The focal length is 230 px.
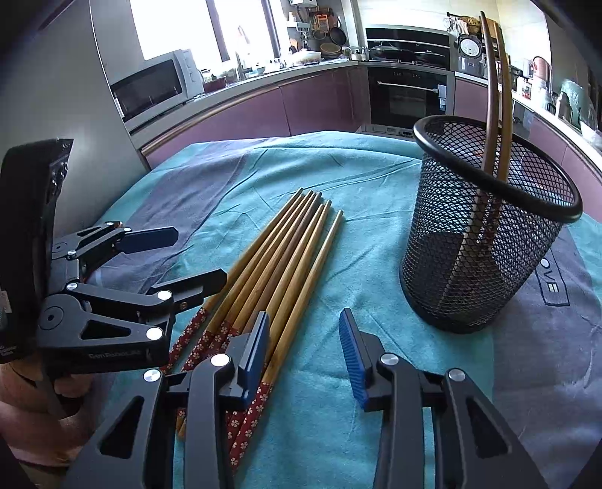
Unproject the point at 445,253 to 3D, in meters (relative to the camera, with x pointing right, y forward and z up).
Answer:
(0.066, 0.092, 0.003)

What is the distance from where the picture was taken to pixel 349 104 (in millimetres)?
1684

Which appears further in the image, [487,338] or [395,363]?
[487,338]

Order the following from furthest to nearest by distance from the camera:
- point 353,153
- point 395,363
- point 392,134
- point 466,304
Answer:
point 392,134 > point 353,153 > point 466,304 > point 395,363

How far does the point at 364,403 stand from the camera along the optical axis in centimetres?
6.6

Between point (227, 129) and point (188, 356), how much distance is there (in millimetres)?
815

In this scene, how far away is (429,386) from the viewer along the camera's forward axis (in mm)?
65

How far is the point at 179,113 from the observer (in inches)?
20.59

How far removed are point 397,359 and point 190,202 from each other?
27.7cm

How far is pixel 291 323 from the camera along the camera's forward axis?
0.439 ft

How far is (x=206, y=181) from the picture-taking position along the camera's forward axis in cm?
28.2

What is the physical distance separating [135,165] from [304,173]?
44.2 centimetres

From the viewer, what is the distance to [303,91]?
1.045 m

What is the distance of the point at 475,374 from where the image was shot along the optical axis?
3.66 inches

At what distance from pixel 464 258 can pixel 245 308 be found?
129 millimetres

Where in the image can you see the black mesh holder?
[485,226]

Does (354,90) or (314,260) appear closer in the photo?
(314,260)

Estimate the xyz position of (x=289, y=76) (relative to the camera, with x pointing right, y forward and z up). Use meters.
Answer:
(-0.058, 0.896, 0.932)
